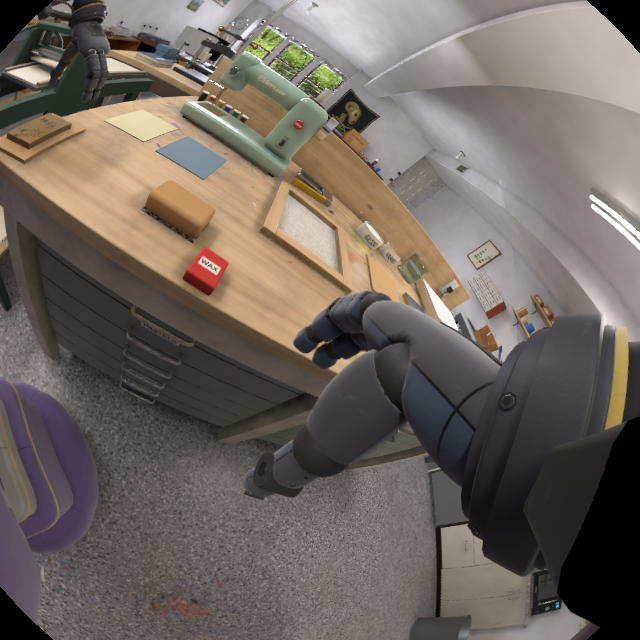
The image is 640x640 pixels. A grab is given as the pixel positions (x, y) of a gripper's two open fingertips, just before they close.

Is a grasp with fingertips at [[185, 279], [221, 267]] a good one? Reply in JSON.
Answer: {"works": false, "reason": "too_narrow"}

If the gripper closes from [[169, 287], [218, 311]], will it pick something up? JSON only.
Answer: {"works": false, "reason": "misses"}

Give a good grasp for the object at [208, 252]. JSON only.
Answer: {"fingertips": [[185, 260], [224, 286]]}

